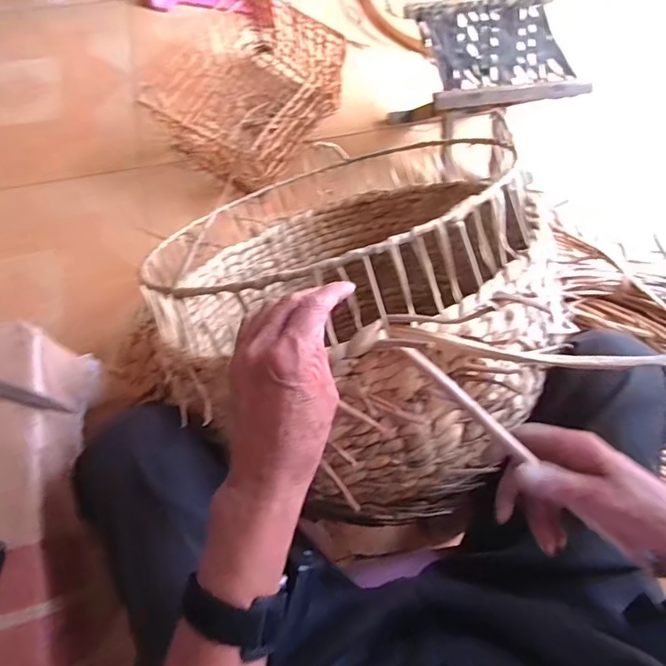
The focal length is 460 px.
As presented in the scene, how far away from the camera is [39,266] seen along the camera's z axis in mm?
1037

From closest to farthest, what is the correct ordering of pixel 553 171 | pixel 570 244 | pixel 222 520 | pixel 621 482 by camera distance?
pixel 222 520 → pixel 621 482 → pixel 570 244 → pixel 553 171

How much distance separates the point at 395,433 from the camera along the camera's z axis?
1.494ft

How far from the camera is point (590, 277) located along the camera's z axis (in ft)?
3.09

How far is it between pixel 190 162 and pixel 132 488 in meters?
0.92

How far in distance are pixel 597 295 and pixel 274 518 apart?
2.916 ft

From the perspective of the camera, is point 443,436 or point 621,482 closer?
point 621,482

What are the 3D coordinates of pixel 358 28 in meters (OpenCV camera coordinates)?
(0.071, -0.829, 1.245)

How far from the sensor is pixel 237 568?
300 millimetres

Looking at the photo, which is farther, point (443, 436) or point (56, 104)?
point (56, 104)

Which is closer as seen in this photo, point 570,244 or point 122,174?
point 570,244

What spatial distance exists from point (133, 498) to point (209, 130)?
3.219 ft

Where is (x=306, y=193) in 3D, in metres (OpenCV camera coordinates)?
(-0.047, -0.252, 0.838)

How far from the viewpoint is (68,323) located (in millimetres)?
993

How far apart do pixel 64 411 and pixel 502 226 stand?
52.4cm

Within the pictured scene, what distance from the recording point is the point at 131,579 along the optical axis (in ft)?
1.45

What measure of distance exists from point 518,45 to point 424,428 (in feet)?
2.66

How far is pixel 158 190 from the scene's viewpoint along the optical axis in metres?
1.08

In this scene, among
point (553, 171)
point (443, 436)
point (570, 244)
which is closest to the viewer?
point (443, 436)

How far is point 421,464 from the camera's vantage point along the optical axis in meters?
0.47

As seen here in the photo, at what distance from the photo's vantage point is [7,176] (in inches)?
45.89

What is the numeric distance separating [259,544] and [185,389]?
0.22 meters

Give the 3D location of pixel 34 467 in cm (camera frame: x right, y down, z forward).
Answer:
(-31.5, 14.2, 51.3)
